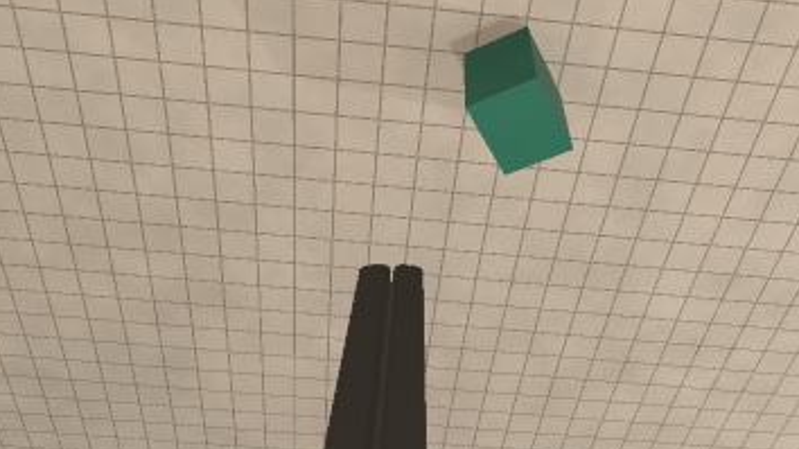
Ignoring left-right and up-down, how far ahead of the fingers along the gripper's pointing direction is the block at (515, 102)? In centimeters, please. The gripper's remaining advance to be level with the block at (515, 102) is 23.9 centimeters.
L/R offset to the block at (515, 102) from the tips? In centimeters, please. Laterally, the block at (515, 102) lies away from the gripper tips by 4.7 centimeters right.
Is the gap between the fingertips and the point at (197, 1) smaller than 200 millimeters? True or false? False.
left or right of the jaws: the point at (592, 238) Relative to the end effector, the point at (592, 238) falls on the right.
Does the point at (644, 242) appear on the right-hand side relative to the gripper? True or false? True.
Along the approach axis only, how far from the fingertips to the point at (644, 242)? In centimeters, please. The approach depth from the fingertips to the point at (644, 242) is about 29.4 centimeters.
